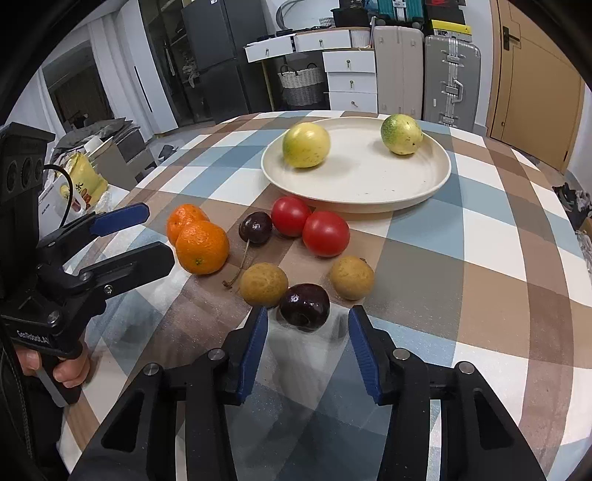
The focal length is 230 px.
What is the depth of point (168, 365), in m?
0.127
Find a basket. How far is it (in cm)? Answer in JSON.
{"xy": [303, 86], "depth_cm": 138.7}
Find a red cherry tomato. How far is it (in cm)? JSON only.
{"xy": [325, 234], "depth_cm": 15.0}
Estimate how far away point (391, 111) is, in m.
1.279
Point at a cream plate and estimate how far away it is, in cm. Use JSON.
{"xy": [360, 176], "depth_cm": 22.1}
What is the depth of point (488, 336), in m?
0.107
